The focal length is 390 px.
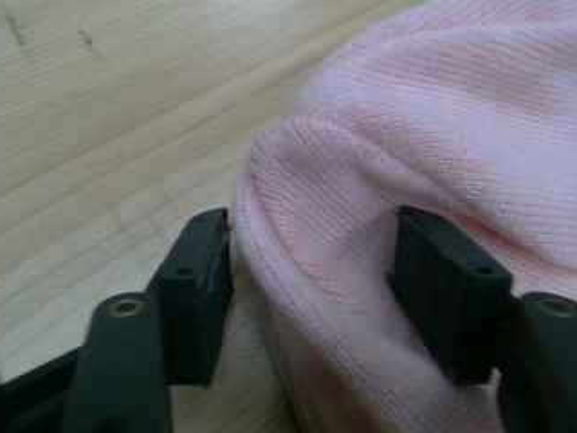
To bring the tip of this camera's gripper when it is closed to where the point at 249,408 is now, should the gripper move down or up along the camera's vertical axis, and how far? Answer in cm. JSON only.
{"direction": "down", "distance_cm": 4.5}

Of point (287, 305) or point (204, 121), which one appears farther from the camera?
point (204, 121)

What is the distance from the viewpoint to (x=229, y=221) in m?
0.100

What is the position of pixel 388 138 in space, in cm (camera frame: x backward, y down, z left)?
(-9.5, -1.9, -2.4)

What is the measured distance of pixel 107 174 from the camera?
0.125 metres

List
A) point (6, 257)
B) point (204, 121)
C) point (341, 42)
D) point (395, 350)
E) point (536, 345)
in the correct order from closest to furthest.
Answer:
point (536, 345)
point (395, 350)
point (6, 257)
point (204, 121)
point (341, 42)

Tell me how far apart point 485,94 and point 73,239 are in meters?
0.133

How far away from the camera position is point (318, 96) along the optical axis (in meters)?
0.102

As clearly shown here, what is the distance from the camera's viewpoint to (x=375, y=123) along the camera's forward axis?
0.095 metres

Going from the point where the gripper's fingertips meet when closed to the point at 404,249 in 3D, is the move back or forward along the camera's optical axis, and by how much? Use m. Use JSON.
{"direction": "back", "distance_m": 0.020}

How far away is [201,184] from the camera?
0.420 ft

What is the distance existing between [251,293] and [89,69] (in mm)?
104

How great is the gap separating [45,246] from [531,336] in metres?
0.122

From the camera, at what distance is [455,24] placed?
0.391 ft

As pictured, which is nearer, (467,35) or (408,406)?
(408,406)

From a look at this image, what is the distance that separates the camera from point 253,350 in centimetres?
11.2

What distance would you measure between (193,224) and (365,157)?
0.144ft

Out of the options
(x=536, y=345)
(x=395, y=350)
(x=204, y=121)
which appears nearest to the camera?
(x=536, y=345)

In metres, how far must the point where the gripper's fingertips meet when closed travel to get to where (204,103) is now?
0.065

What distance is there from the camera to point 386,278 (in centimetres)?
10.3

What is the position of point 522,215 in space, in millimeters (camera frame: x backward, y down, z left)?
(-96, 0, -56)

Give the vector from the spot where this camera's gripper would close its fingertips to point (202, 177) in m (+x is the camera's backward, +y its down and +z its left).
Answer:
(-0.015, -0.020, 0.033)

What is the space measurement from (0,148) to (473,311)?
0.143m

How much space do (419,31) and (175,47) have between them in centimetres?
8.8

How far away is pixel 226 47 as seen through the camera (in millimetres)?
150

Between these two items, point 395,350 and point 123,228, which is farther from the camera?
point 123,228

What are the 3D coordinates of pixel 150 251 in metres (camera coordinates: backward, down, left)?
(-0.117, 0.011, 0.042)
